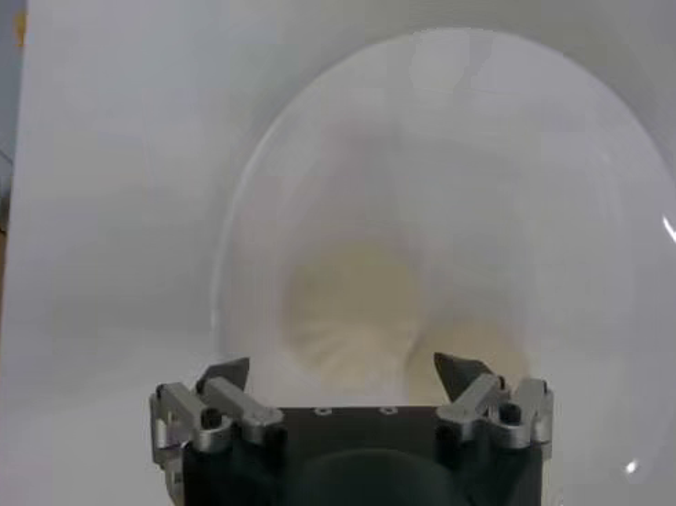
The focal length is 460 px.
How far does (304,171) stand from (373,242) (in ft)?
0.191

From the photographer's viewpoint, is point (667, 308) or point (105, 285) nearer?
point (105, 285)

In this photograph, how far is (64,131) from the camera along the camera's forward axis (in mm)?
235

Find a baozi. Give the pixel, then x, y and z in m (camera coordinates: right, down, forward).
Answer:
[349,310], at (0.006, 0.033, 0.262)

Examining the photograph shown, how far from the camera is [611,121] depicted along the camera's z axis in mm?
293

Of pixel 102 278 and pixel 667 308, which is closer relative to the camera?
pixel 102 278

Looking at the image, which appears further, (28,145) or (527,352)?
(527,352)

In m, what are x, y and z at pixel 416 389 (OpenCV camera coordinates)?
(0.048, 0.084, 0.277)

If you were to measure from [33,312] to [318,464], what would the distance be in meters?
0.185

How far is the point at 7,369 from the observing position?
0.742ft

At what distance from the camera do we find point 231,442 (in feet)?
0.465

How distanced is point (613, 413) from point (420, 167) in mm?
219

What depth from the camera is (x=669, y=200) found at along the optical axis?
0.304m

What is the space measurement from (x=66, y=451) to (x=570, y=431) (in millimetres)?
311

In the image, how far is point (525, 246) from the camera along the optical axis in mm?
297

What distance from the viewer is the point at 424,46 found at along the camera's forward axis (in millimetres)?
257

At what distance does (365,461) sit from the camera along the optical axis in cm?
13.1

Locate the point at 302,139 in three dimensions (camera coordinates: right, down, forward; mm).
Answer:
(-19, -61, 245)
